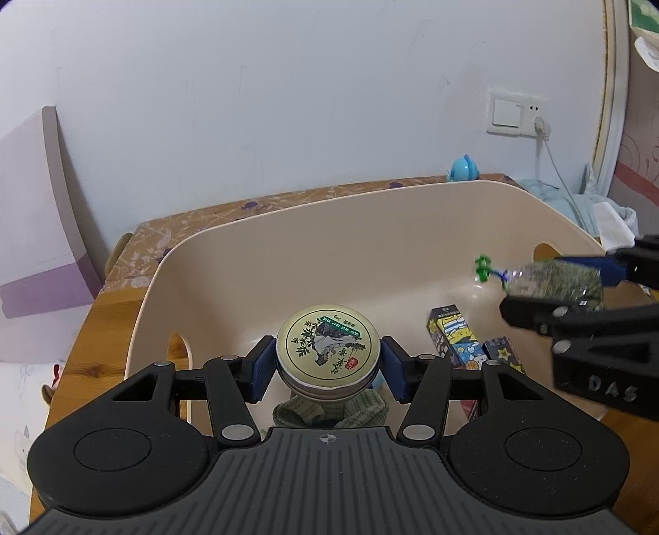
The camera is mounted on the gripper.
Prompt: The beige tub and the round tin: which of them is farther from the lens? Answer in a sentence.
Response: The beige tub is the farther one.

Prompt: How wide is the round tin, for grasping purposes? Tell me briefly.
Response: Just about 1.8 inches.

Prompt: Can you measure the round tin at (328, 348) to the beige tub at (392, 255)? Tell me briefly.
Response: Looks like 5.7 inches.

